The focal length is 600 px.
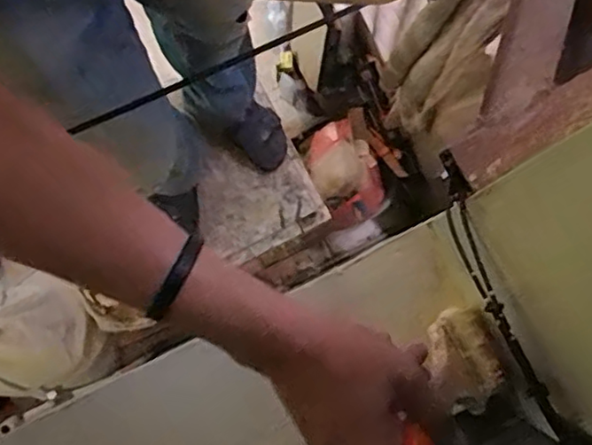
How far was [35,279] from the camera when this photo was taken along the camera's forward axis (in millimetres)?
1978

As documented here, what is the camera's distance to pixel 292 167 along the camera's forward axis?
134.9 centimetres

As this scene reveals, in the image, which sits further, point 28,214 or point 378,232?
point 378,232

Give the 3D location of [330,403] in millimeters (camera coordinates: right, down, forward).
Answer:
(20, 101, 348)

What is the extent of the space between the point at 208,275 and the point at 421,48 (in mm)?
768

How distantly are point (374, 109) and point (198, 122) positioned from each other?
627 millimetres

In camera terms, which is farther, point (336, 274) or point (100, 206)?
point (336, 274)

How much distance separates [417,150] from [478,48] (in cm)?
81.2

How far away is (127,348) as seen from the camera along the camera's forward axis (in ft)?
6.478

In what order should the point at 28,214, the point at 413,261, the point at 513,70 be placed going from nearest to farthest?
the point at 28,214 → the point at 513,70 → the point at 413,261

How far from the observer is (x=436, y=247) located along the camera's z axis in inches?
21.60

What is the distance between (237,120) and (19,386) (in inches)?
41.67

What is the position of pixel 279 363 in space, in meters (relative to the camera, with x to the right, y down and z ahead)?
(-0.008, 0.079, 0.352)

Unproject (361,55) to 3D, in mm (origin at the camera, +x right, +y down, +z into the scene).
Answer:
(197, -502, 1759)

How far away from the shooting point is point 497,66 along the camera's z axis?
0.411 m

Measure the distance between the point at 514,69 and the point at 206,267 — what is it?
0.799 ft

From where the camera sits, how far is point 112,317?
6.335 feet

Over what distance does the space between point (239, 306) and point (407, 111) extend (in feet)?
2.843

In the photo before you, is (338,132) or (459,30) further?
(338,132)

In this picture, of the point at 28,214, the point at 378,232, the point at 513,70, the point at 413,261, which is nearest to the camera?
the point at 28,214

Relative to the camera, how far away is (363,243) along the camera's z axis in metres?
2.163

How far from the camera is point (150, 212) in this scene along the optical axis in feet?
1.137

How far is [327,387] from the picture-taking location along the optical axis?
345 mm
